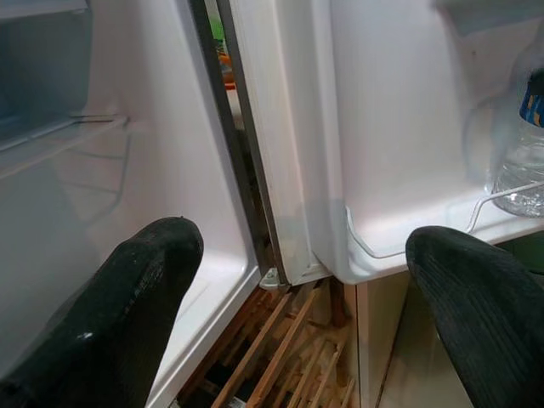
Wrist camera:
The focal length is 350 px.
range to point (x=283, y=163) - 0.310 m.
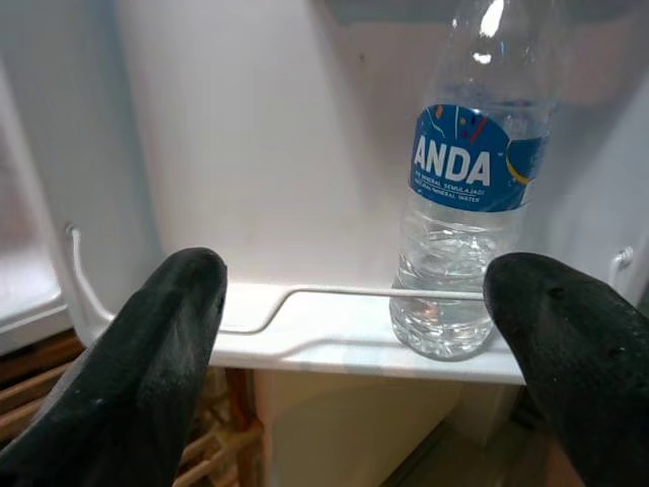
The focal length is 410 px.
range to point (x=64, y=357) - 0.360 m.
